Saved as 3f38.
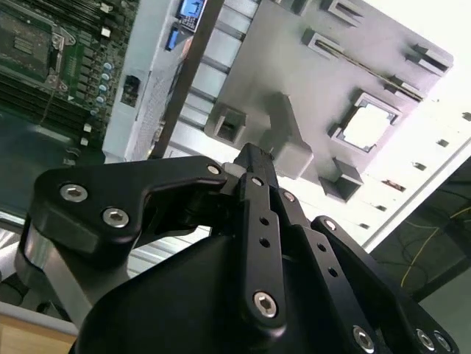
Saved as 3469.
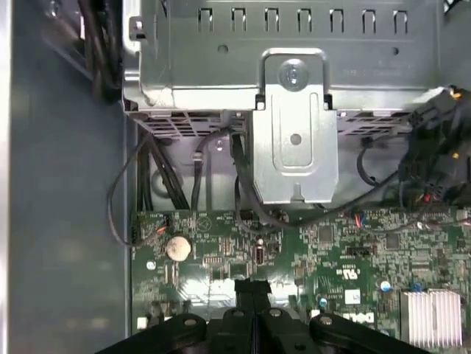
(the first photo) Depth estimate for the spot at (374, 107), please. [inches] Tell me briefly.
It's about 13.2 inches away.
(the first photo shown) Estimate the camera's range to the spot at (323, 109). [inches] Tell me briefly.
Depth: 13.8 inches.
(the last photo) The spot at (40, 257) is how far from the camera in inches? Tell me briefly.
Estimated at 4.8 inches.
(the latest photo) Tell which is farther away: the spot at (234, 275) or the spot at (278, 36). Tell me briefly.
The spot at (234, 275) sits farther back.
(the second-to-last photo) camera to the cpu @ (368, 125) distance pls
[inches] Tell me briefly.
Approximately 13.5 inches.
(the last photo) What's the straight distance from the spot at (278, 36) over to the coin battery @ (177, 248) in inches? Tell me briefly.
Around 6.7 inches.
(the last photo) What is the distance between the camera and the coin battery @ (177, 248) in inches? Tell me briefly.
The camera is 9.3 inches from the coin battery @ (177, 248).
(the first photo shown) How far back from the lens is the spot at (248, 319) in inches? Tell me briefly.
The depth is 2.3 inches.
